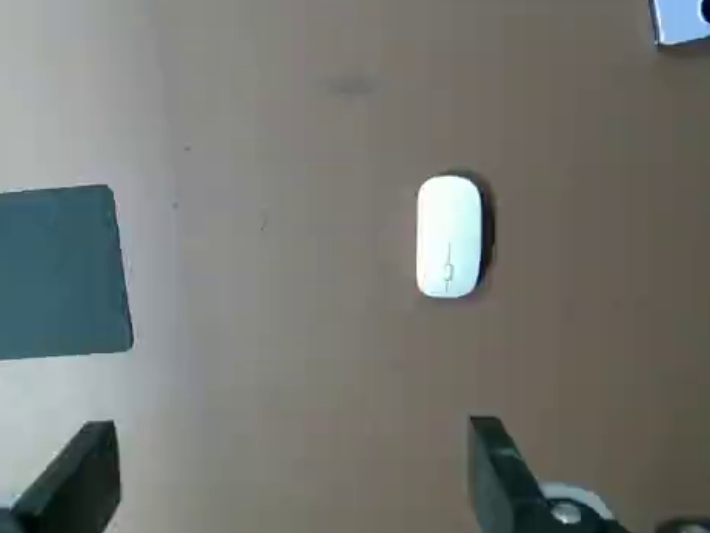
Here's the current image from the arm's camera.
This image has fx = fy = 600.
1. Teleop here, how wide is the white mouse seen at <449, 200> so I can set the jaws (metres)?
The white mouse seen at <449, 200>: about 0.058 metres.
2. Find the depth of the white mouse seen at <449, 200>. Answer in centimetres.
Estimated at 53.4 centimetres.
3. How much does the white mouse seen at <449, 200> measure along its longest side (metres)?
That's around 0.111 metres.
